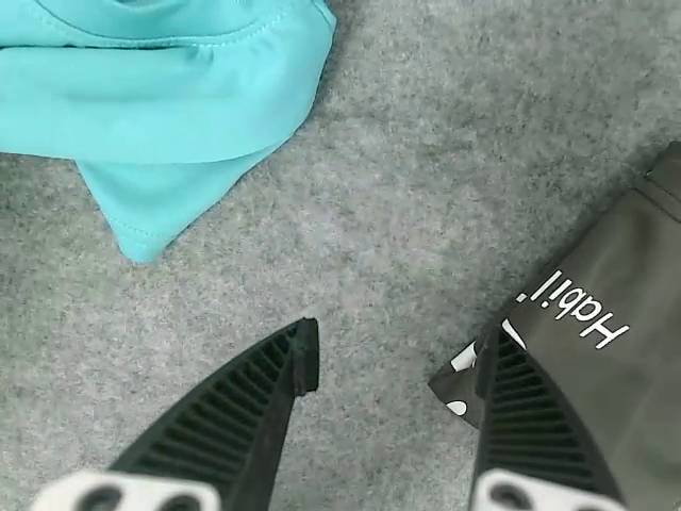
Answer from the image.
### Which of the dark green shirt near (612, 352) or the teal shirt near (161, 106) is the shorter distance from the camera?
the teal shirt

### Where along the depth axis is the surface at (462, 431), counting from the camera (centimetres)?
about 27.1 cm

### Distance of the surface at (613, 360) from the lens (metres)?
about 0.247 m

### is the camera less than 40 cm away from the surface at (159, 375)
yep

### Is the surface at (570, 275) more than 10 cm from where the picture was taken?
yep

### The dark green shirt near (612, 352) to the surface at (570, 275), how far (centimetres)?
about 5.6 cm

